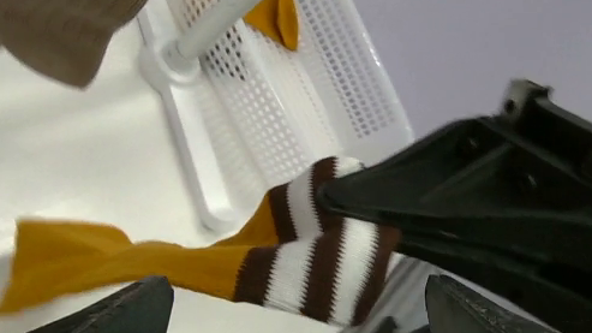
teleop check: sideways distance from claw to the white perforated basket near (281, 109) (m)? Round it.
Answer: left: 0.03
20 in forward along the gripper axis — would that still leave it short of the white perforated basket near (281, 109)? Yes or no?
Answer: No.
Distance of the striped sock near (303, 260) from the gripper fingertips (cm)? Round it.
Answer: 1
